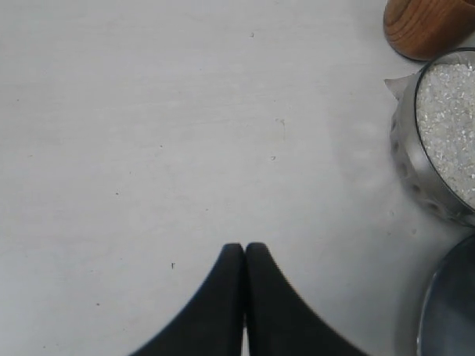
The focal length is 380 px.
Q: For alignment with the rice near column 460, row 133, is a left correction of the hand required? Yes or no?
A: No
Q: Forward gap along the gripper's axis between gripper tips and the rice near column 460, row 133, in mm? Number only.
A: 179
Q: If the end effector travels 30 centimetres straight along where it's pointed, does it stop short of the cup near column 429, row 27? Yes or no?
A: No
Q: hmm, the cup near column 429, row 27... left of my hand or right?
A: right
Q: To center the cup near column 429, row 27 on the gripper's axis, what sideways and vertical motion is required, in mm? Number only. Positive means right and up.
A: [158, 69]
